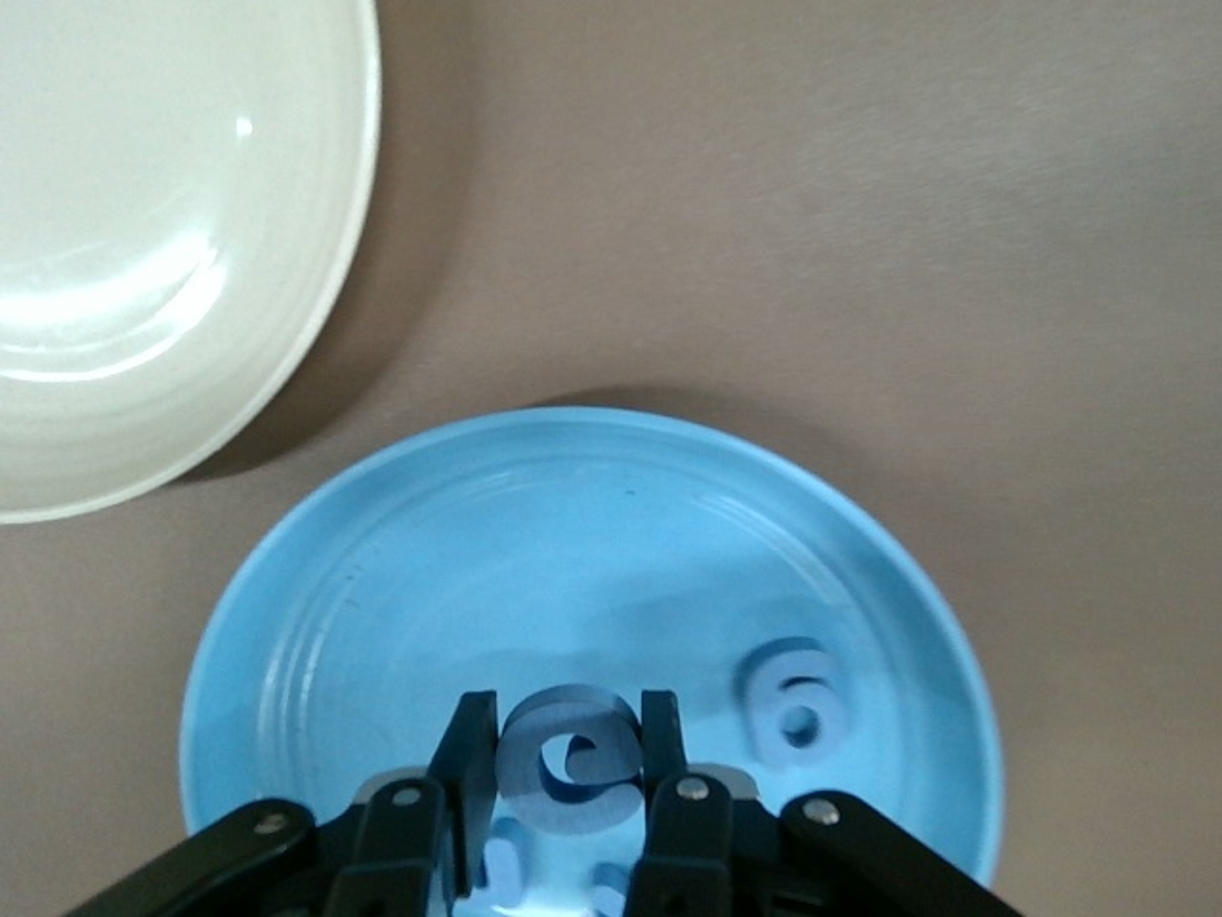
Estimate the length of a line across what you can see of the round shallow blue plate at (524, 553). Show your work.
True size ≈ 17.4 cm
Edge pixels: (220, 607), (973, 656)
Size in pixels = sqrt((973 - 220)^2 + (656 - 607)^2) = 755 px
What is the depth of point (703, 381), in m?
0.184
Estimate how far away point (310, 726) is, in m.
0.200
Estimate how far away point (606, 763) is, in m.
0.147
